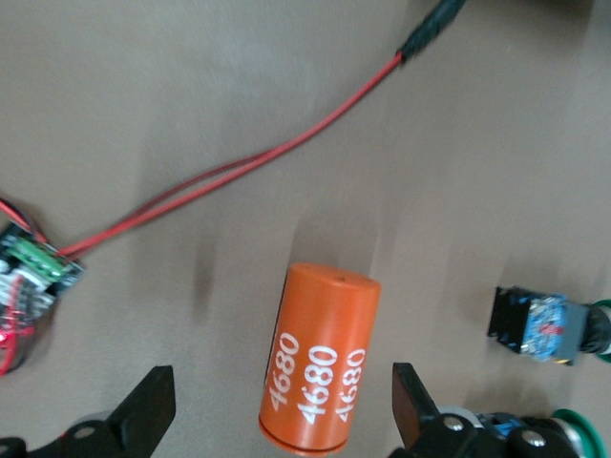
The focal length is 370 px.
end effector line-up move for the orange cylinder: 0.6 in right / 0.2 in up
the orange cylinder observed depth: 6.3 in
